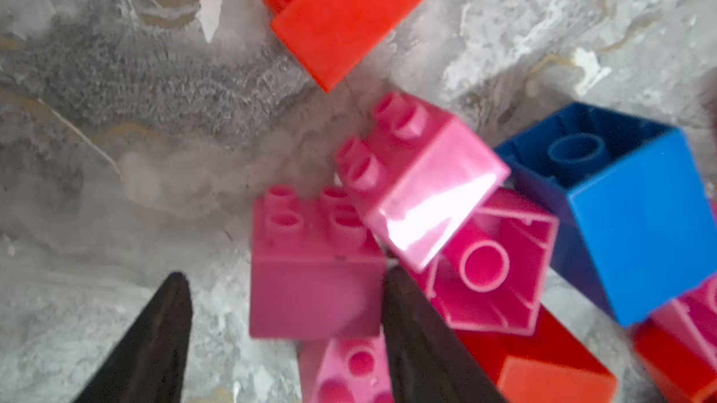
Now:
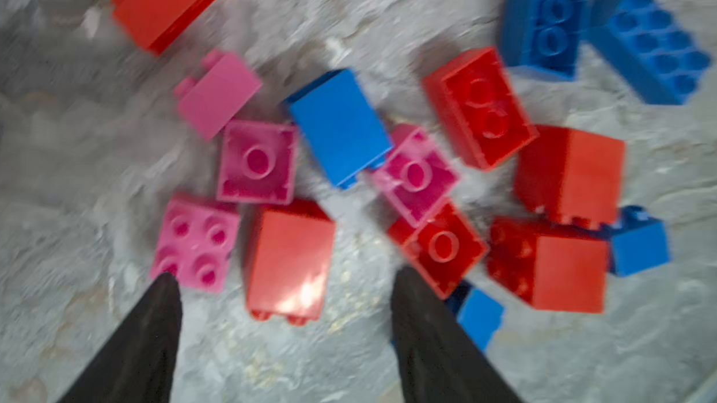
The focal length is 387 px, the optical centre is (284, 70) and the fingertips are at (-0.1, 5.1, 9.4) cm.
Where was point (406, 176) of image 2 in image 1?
[714, 293]
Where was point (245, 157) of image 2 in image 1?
[465, 258]
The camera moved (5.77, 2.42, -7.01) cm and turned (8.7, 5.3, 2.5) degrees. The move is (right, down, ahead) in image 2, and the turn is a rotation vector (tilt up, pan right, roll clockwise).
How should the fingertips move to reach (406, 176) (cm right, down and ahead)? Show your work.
Same point in image 1: (714, 293)
Lens distortion: small
With the camera's turn undone = (714, 293) rotated by (-8.7, -5.3, -2.5) degrees = (687, 333)
Parallax in x = 687 - 406 = 281 px
Pixels from centre = 687 - 284 = 403 px
Depth = (focal length * move right - pixels from centre * move ahead) / parallax = (387 * 5.77 - 403 * (-7.01)) / 281 = (2232.99 - (-2825.03)) / 281 = 5058.02 / 281 = 18.0 cm
Right of the camera ~ 5.7 cm
Down from the camera ~ 4.6 cm
From the fingertips = (right, down, depth) - fingertips = (5.7, 4.6, 18.0) - (-0.1, 5.1, 9.4) = (5.8, -0.5, 8.6) cm
If I closed now, would that point be between the fingertips? no
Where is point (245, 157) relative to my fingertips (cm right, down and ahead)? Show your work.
Same point in image 1: (465, 258)
Lens distortion: small
With the camera's turn undone = (465, 258) rotated by (-8.7, -5.3, -2.5) degrees = (446, 319)
Parallax in x = 446 - 245 = 201 px
Pixels from centre = 446 - 284 = 162 px
Depth = (focal length * move right - pixels from centre * move ahead) / parallax = (387 * 5.77 - 162 * (-7.01)) / 201 = (2232.99 - (-1135.62)) / 201 = 3368.61 / 201 = 16.8 cm
Right of the camera ~ -1.7 cm
Down from the camera ~ 3.5 cm
From the fingertips = (right, down, depth) - fingertips = (-1.7, 3.5, 16.8) - (-0.1, 5.1, 9.4) = (-1.6, -1.6, 7.4) cm
If I closed now, would that point be between the fingertips? no
